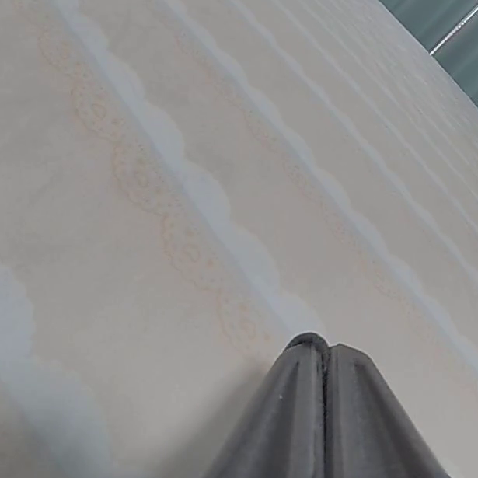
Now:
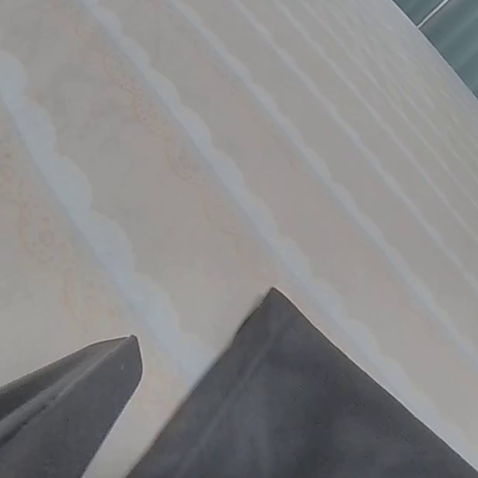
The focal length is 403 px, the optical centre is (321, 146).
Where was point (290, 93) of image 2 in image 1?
[296, 103]
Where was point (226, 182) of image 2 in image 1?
[203, 211]
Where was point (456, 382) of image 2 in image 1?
out of view
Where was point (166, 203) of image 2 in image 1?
[102, 240]
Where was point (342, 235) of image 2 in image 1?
[369, 286]
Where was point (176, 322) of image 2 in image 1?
[99, 445]
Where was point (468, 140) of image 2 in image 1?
out of view
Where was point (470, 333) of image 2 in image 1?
out of view
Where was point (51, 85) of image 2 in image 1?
out of view
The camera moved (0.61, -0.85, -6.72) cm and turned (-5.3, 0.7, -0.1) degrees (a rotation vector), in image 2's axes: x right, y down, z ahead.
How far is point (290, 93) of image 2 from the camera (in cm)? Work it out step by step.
Same point in image 1: (296, 103)
Lens distortion: small
Corrected for the turn = (296, 103) rotated by (5.3, -0.7, 0.1) degrees = (291, 65)
Shift in y = 65 - 93 = -28 px
Pixels from centre = 65 - 146 = -81 px
Depth = (focal length * move down - pixels from centre * move ahead) / shift = (403 * (-0.85) - (-81) * (-6.72)) / (-28) = (-342.55 - 544.32) / (-28) = -886.87 / (-28) = 31.7 cm
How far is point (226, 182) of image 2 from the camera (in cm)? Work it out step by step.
Same point in image 1: (203, 211)
Lens distortion: small
Corrected for the turn = (203, 211) rotated by (5.3, -0.7, 0.1) degrees = (199, 173)
Shift in x = 199 - 226 = -27 px
Pixels from centre = 199 - 321 = -122 px
Depth = (focal length * move right - pixels from centre * move ahead) / shift = (403 * 0.61 - (-122) * (-6.72)) / (-27) = (245.83 - 819.84) / (-27) = -574.01 / (-27) = 21.3 cm
